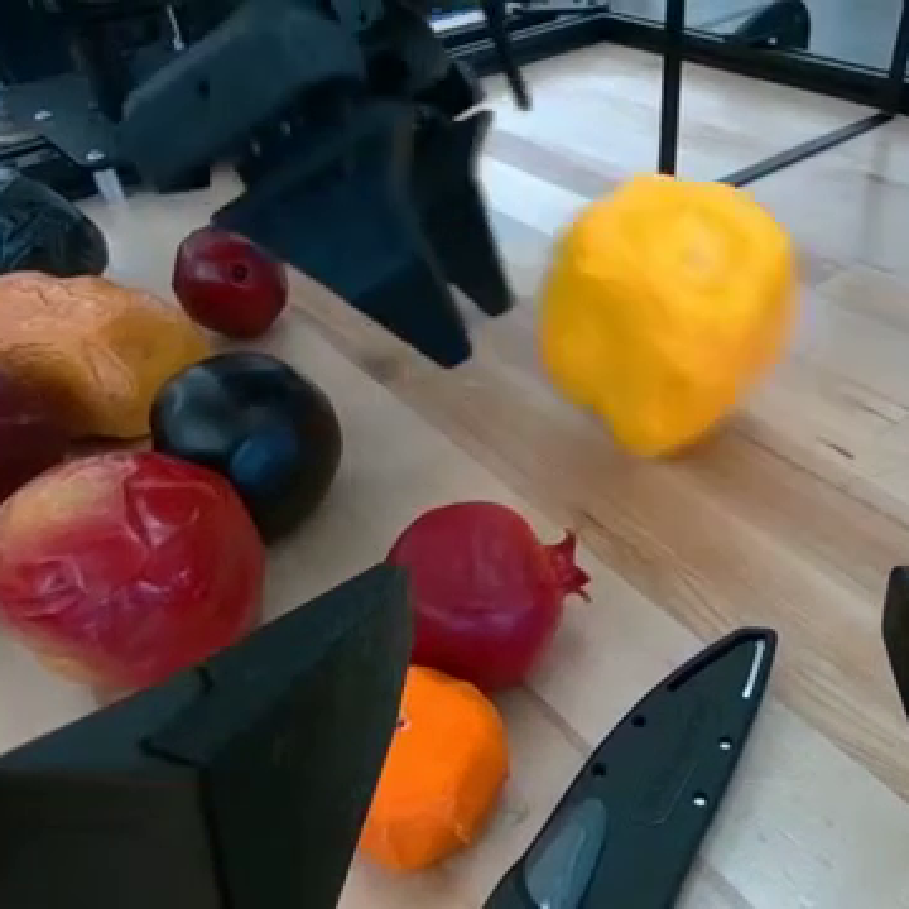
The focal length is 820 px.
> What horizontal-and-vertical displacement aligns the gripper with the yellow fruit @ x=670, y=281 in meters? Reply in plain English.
Move the gripper 0.016 m to the right and 0.022 m up.
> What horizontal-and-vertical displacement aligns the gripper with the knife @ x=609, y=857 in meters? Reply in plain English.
Move the gripper 0.003 m to the left and 0.078 m down.
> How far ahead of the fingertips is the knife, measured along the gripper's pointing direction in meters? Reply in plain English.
Something like 0.032 m.
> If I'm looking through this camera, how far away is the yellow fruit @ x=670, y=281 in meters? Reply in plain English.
I'd say 0.230 m.
